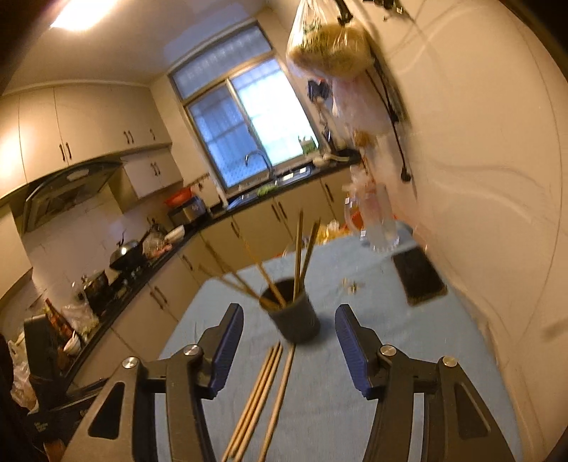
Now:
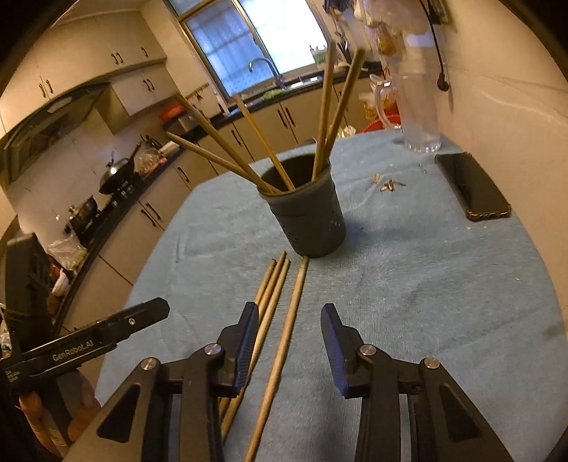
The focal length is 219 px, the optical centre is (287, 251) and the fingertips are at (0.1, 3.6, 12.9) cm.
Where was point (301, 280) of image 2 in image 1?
[290, 360]
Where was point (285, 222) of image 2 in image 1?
[278, 321]
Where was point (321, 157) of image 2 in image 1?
[297, 284]
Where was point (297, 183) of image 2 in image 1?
[286, 299]
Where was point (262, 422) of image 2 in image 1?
[266, 445]
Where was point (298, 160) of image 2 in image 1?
[285, 283]
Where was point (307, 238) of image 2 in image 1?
[293, 333]
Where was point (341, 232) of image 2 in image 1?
[316, 327]
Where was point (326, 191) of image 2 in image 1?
[303, 304]
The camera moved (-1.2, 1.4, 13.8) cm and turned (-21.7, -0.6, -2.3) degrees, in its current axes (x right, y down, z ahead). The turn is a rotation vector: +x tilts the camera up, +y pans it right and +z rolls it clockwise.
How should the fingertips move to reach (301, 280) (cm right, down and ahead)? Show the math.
Same point in image 1: (290, 360)
Lens distortion: too large to triangulate
Estimated depth ≈ 24.4 cm
Right of the camera = (x − centre x) × depth / focal length = (301 − 287) × 24.4 / 219 = 1.6 cm
Down from the camera = (y − centre y) × depth / focal length = (280 − 251) × 24.4 / 219 = 3.2 cm
Offset = (right, down, depth) − fingertips = (1.6, 3.2, 24.4) − (0.1, 3.6, 12.9) = (1.5, -0.4, 11.5) cm
Is that point where the fingertips would close? no
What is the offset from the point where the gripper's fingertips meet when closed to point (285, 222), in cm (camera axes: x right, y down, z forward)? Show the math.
Same point in image 1: (278, 321)
Lens distortion: too large to triangulate
Estimated depth ≈ 23.3 cm
Right of the camera = (x − centre x) × depth / focal length = (285 − 287) × 23.3 / 219 = -0.2 cm
Down from the camera = (y − centre y) × depth / focal length = (222 − 251) × 23.3 / 219 = -3.1 cm
Offset = (right, down, depth) − fingertips = (-0.2, -3.1, 23.3) − (0.1, 3.6, 12.9) = (-0.3, -6.7, 10.4) cm
Is that point where the fingertips would close? no
